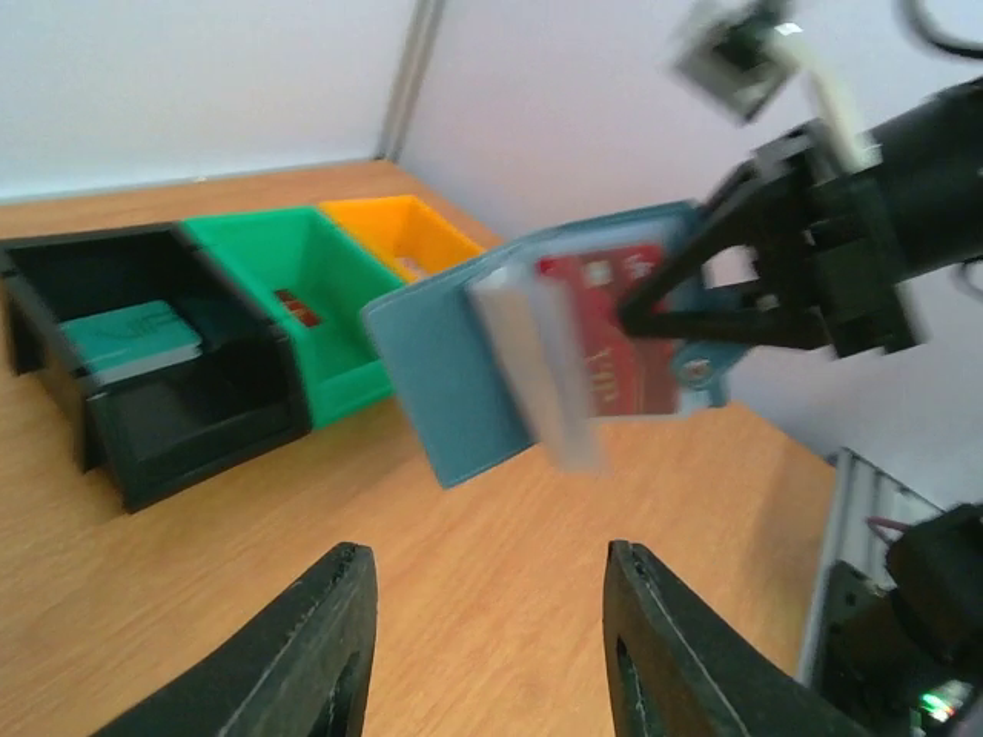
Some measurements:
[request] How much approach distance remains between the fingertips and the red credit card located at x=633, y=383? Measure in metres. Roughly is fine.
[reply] 0.18 m
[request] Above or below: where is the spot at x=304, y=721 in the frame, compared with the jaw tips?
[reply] below
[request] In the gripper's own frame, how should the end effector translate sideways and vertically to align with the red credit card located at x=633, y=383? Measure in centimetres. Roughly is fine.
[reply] right by 7 cm / down by 6 cm
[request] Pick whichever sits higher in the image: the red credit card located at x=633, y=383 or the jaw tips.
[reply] the red credit card located at x=633, y=383
